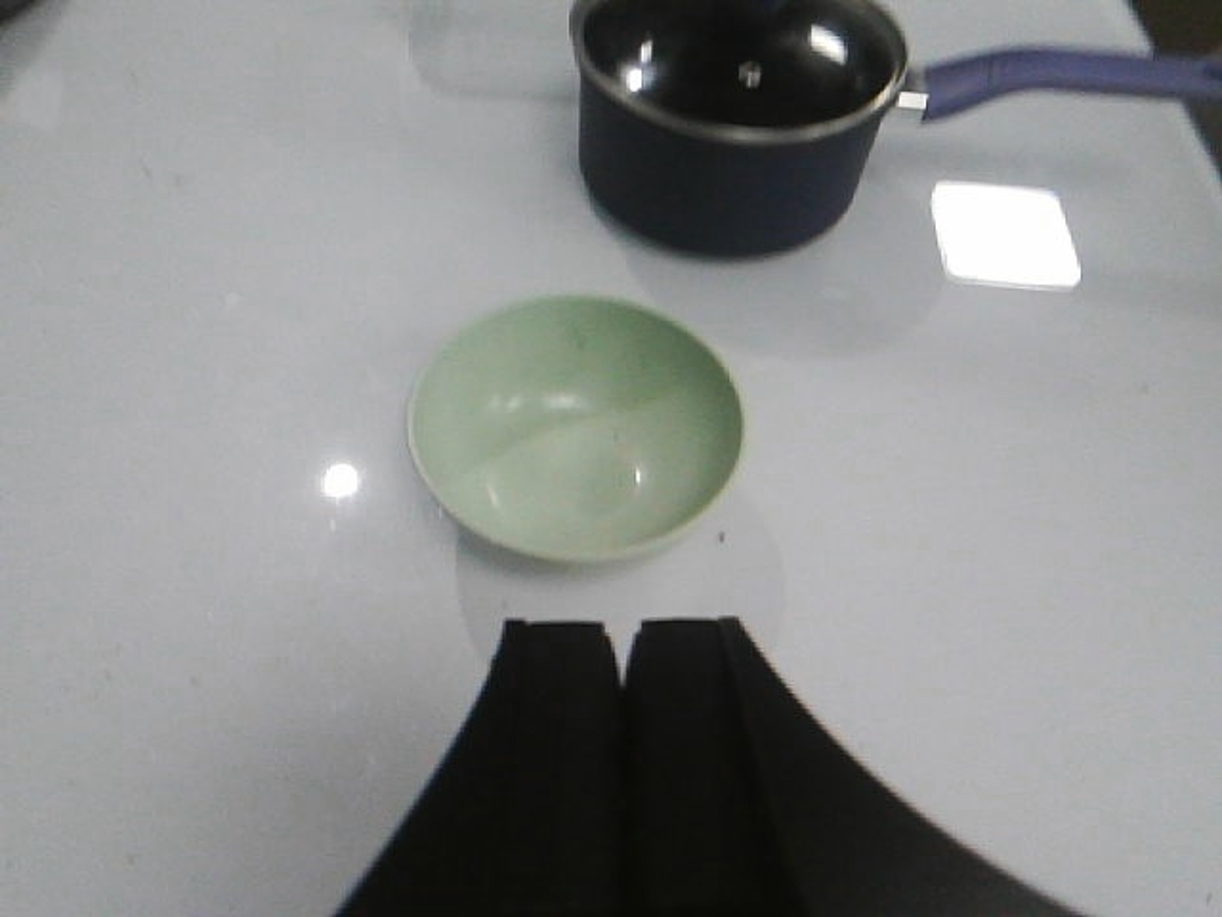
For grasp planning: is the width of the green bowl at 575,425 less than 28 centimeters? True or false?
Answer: True.
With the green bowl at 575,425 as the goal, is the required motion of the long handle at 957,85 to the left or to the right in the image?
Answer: Left.
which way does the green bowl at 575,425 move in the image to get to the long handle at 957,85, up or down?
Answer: Up.
